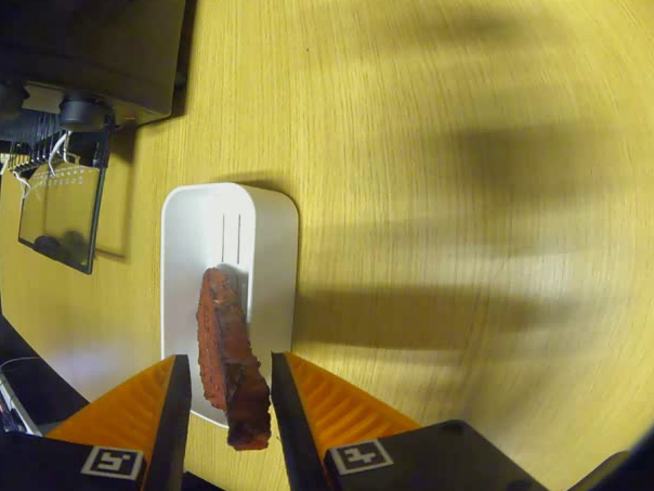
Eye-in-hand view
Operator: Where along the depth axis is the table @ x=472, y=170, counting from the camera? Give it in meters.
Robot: I'd estimate 0.170 meters.
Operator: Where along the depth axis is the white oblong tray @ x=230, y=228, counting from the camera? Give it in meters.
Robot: I'd estimate 0.231 meters.
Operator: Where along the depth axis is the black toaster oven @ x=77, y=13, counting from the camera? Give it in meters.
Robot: I'd estimate 0.140 meters.
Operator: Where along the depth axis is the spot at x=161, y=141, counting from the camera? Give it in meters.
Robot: I'd estimate 0.273 meters.
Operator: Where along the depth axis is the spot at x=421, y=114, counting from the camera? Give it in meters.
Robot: I'd estimate 0.179 meters.
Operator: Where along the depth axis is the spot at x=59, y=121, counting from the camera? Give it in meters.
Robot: I'd estimate 0.186 meters.
